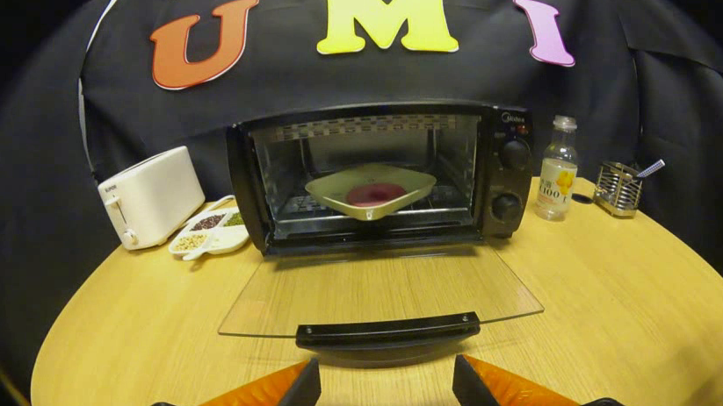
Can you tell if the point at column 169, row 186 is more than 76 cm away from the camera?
no
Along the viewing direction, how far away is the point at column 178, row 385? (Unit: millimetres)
159 mm
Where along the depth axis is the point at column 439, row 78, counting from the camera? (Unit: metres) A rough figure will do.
0.55 m
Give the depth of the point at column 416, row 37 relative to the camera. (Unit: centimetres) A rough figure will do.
52 cm
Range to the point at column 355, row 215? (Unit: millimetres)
307 mm
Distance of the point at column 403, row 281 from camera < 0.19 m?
no
